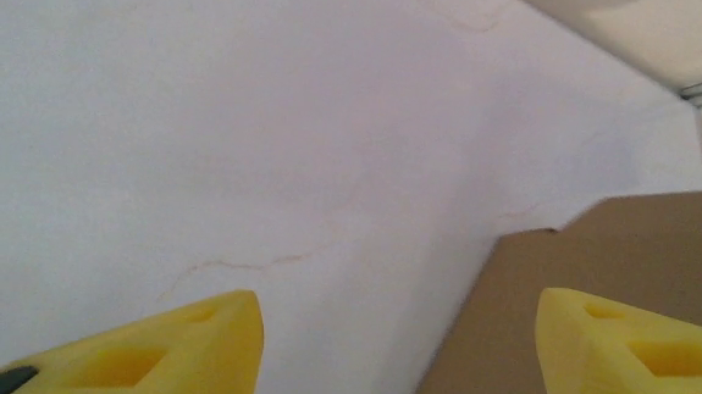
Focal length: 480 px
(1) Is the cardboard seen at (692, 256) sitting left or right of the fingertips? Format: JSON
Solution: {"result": "right"}
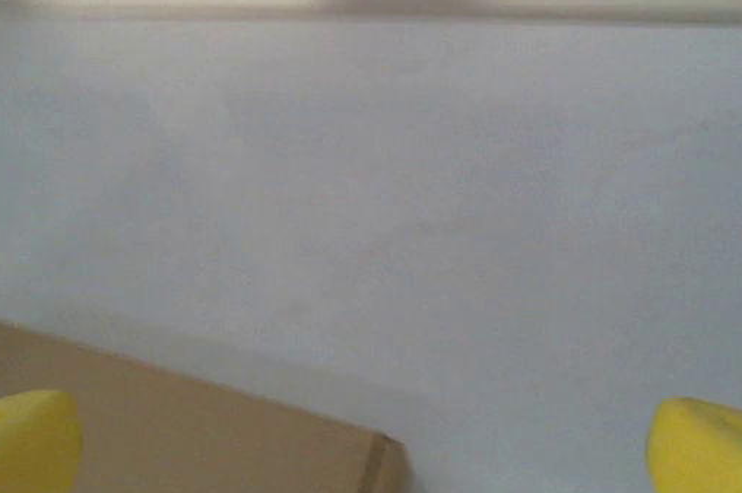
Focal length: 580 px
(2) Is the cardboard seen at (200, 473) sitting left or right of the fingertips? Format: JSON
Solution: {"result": "left"}
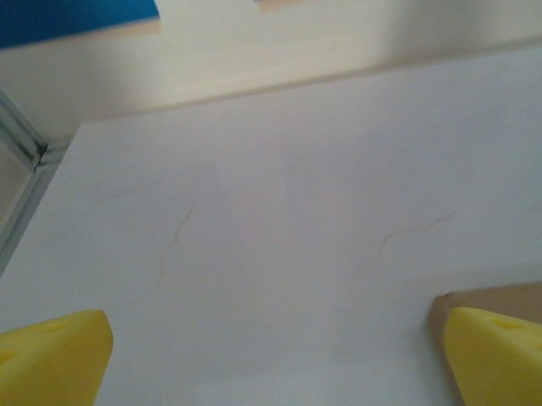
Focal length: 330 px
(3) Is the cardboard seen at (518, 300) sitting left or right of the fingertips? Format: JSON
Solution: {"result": "right"}
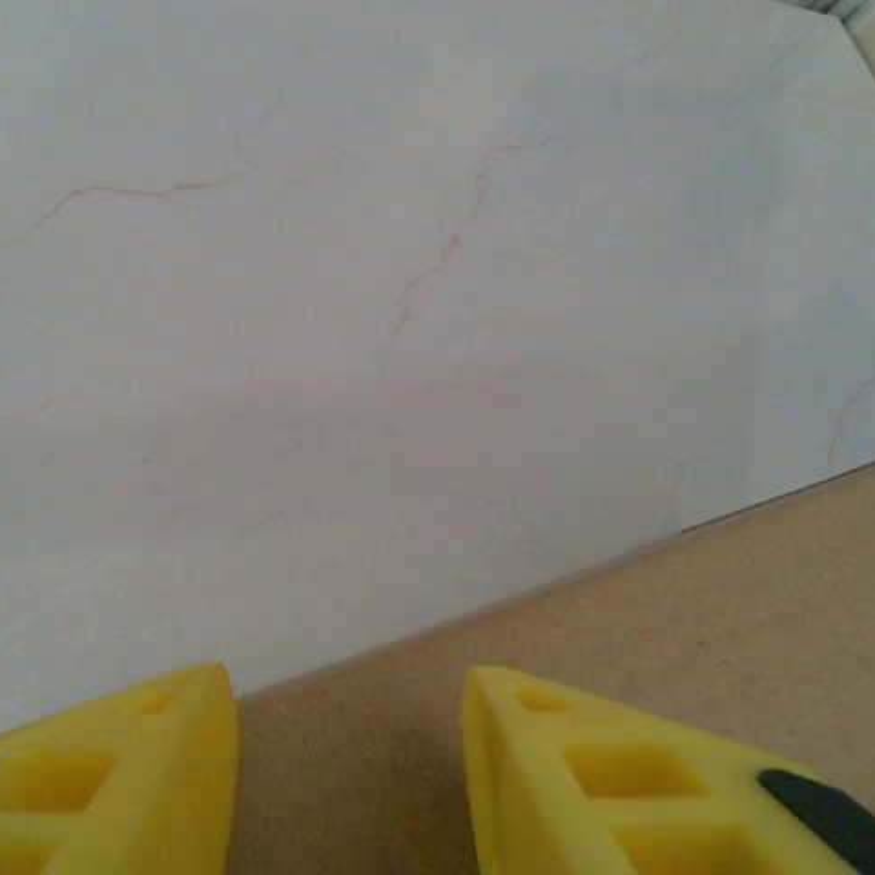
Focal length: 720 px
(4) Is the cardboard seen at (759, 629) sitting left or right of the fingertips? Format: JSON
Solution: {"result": "right"}
